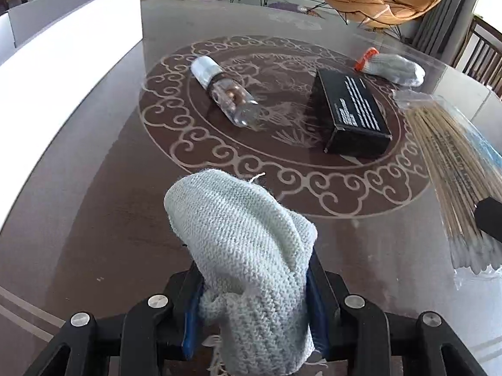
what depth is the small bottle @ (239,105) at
Roughly 21.8 centimetres
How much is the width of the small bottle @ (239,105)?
Roughly 2.8 centimetres
